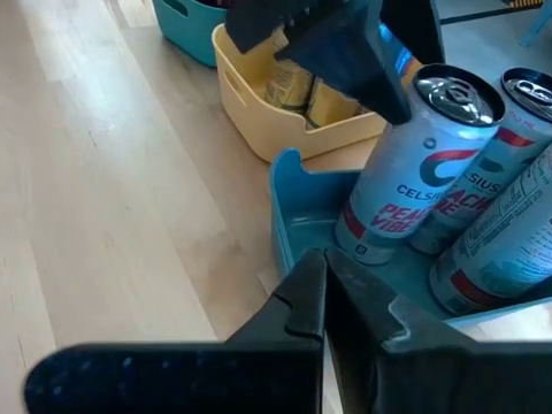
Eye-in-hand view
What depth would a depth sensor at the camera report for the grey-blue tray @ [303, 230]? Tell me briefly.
Maybe 32.5 centimeters.

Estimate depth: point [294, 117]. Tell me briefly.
About 30.2 centimeters.

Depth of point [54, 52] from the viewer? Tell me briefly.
Its depth is about 42.5 centimeters.

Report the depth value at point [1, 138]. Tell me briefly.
Depth: 34.0 centimeters.

